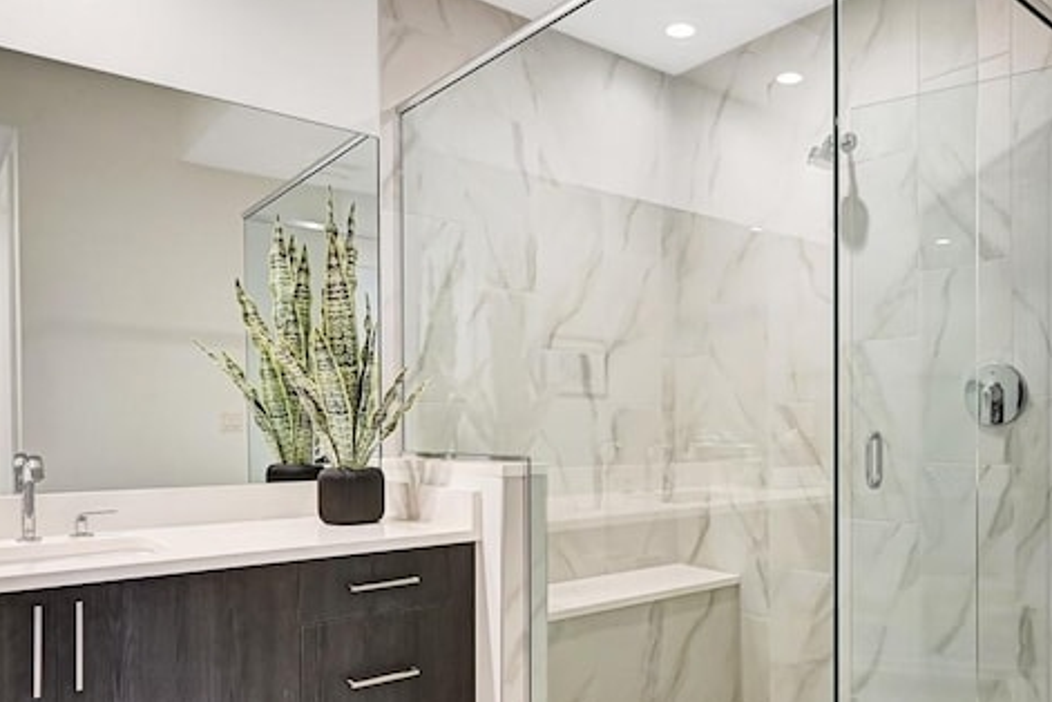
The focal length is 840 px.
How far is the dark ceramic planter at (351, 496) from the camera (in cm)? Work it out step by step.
Endpoints: (317, 496), (385, 496)
Physical size ≈ 18.2 cm
Size in the image = 385 - 317 = 68 px
Depth = focal length · physical size / size in the image = 840 · 18.2 / 68 = 224.8 cm
